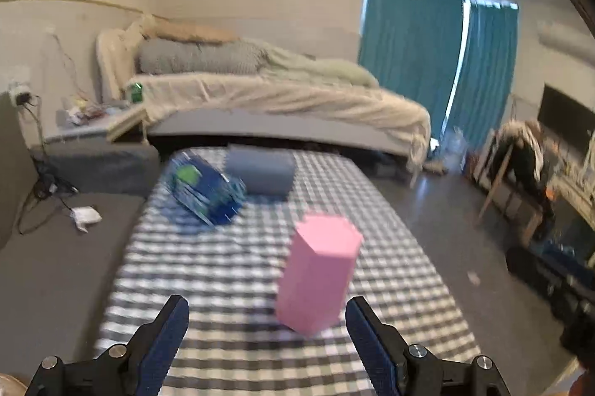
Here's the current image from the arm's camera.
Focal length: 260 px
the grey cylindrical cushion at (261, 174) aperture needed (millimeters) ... 71
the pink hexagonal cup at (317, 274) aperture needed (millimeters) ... 52
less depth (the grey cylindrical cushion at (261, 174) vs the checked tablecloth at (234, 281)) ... checked tablecloth
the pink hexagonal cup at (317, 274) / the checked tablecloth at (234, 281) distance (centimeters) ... 11.1
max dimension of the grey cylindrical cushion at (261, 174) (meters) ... 0.100
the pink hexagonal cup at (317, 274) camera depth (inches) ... 7.1
